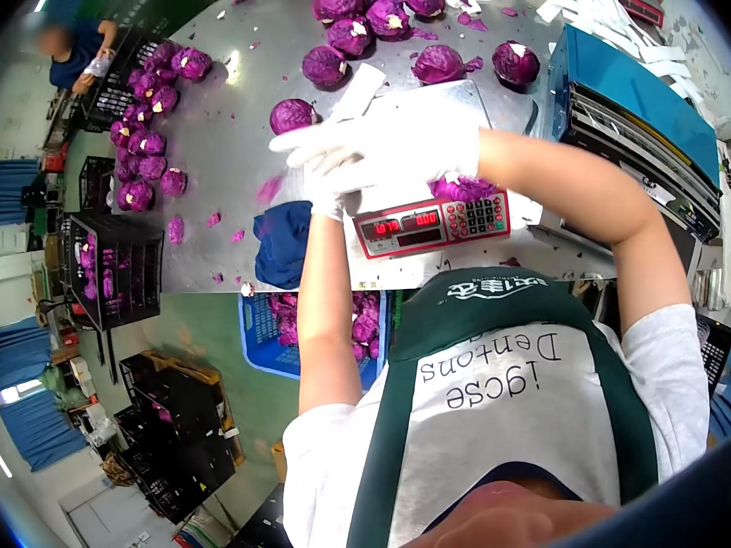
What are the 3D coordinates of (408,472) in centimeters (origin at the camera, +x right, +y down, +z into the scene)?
(3.4, 15.4, 17.7)

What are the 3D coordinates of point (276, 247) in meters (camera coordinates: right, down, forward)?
(-0.209, -0.062, 0.637)

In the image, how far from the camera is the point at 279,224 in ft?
2.084

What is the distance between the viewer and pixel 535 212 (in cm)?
49.7

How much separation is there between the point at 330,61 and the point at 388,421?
67.0 centimetres

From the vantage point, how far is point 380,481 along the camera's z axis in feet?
0.588

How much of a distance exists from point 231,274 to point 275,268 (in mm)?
174

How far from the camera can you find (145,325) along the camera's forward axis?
2040mm

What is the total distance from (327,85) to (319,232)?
0.416 metres

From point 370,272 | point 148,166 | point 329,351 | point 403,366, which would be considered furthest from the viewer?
point 148,166

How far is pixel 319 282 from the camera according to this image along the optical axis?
15.69 inches

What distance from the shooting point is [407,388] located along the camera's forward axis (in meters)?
0.240

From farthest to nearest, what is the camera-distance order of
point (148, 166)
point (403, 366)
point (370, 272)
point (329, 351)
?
point (148, 166) → point (370, 272) → point (329, 351) → point (403, 366)

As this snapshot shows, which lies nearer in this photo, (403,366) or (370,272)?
(403,366)

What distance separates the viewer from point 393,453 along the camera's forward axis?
0.642ft

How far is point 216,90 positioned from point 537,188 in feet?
3.072

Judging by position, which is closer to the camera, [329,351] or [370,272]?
[329,351]

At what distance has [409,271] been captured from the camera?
595 mm

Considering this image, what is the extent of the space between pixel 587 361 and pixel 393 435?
178 millimetres

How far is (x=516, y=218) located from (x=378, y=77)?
38.7 cm

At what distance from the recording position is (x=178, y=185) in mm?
722

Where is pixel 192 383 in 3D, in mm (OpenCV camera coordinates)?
(-1273, 810, 1664)
